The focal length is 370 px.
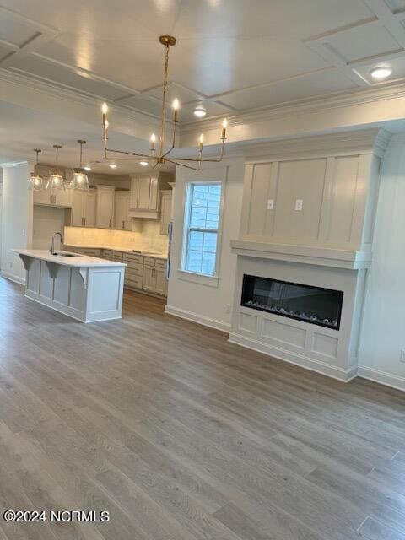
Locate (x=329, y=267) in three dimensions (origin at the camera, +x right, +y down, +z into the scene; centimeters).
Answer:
(140, -2, 406)

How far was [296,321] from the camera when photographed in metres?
4.36

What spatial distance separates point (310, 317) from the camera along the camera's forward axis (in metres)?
4.32

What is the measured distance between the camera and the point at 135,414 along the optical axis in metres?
2.93

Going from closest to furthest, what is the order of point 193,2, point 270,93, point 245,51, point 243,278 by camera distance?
point 193,2 < point 245,51 < point 270,93 < point 243,278

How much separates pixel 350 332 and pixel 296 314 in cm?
69

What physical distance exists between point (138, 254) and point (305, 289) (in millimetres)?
4546

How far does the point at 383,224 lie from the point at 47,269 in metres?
5.02

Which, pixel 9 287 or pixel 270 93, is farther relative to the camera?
pixel 9 287

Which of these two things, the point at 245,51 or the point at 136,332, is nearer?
the point at 245,51

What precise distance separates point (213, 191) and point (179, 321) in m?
2.12

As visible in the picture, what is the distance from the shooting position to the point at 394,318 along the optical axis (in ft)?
12.8

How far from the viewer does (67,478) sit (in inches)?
84.2

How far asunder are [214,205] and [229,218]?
0.38 metres

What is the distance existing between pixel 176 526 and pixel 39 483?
830 mm

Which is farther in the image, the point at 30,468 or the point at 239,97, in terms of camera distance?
the point at 239,97

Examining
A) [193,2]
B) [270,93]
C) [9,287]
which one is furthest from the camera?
[9,287]

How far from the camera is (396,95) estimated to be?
3.33 m

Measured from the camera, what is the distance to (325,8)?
2324 millimetres

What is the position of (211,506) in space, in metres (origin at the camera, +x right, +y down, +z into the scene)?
(0.05, 1.30, 2.02)

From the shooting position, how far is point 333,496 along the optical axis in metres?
2.19

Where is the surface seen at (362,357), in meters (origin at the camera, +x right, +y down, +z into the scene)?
(1.81, 0.99, 4.16)

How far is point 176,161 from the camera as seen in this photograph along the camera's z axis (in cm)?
583
